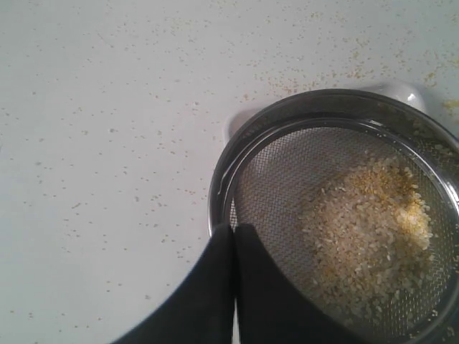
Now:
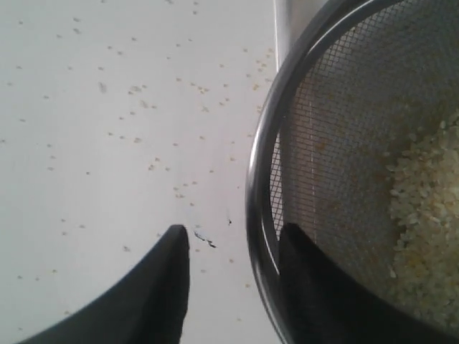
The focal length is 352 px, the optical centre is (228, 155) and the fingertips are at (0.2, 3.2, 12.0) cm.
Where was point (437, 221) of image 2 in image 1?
[331, 241]
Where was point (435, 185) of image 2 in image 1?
[326, 222]
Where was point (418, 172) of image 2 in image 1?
[315, 217]
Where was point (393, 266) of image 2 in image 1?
[314, 277]
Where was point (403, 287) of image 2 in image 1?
[324, 291]
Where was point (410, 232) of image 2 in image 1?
[319, 253]
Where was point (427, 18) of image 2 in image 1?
[305, 142]
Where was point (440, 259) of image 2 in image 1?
[339, 265]
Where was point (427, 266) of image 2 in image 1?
[334, 273]
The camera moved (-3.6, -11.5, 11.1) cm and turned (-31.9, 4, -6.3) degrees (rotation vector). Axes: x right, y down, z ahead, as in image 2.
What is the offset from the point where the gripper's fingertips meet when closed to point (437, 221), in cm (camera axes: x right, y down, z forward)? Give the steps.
Same point in image 1: (331, 241)
Lens distortion: small
With the camera's turn undone = (331, 241) rotated by (31.9, -4, 6.3) degrees = (307, 50)
Shift in y = 50 - 221 = -171 px
Pixels from centre = 50 - 155 = -105 px
Depth = (focal length · move down - pixels from centre · move ahead) / shift = (352 · (-11.5) - (-105) · 11.1) / (-171) = (-4048 - (-1165.5)) / (-171) = -2882.5 / (-171) = 16.9 cm
Right of the camera ≈ 9.9 cm
Down from the camera ≈ 3.1 cm
Offset = (right, down, depth) - fingertips = (9.9, 3.1, 16.9) - (0.2, 3.2, 12.0) = (9.7, -0.1, 4.9) cm
Would the fingertips close on that exact spot? no
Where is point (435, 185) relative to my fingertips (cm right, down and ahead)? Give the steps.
Same point in image 1: (326, 222)
Lens distortion: small
With the camera's turn undone = (326, 222) rotated by (31.9, -4, 6.3) degrees = (306, 30)
Shift in y = 30 - 185 = -155 px
Pixels from centre = 30 - 155 = -125 px
Depth = (focal length · move down - pixels from centre · move ahead) / shift = (352 · (-11.5) - (-125) · 11.1) / (-155) = (-4048 - (-1387.5)) / (-155) = -2660.5 / (-155) = 17.2 cm
Right of the camera = (x - centre x) · depth / focal length = (435 - 228) · 17.2 / 352 = 10.1 cm
Down from the camera = (y - centre y) · depth / focal length = (185 - 155) · 17.2 / 352 = 1.5 cm
Offset = (right, down, depth) - fingertips = (10.1, 1.5, 17.2) - (0.2, 3.2, 12.0) = (9.9, -1.7, 5.2) cm
Would the fingertips close on that exact spot? no
